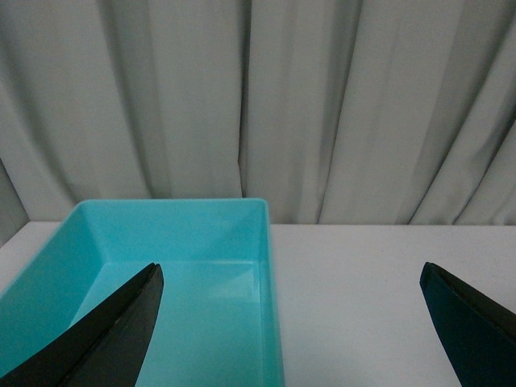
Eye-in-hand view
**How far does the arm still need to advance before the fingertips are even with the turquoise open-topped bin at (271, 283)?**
That'd be 12.8 centimetres.

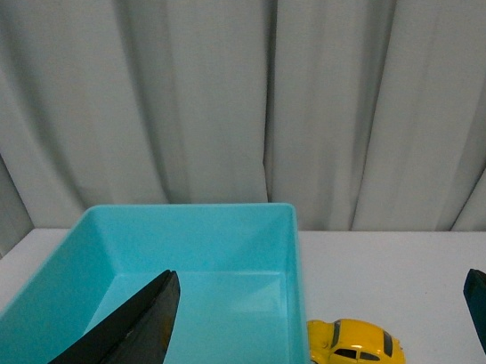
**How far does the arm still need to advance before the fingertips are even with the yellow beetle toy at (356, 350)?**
That'd be 13.4 centimetres.

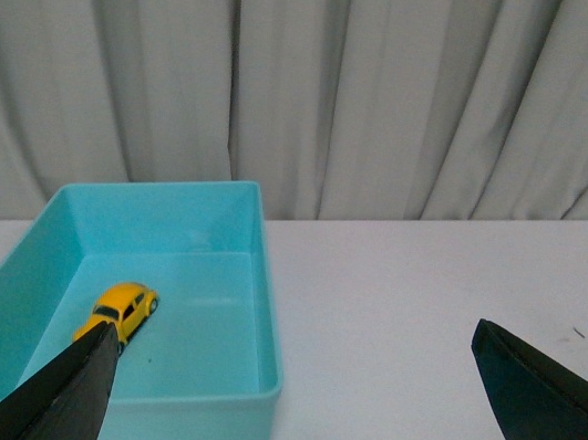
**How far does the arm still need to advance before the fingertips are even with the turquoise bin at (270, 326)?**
That'd be 16.1 centimetres.

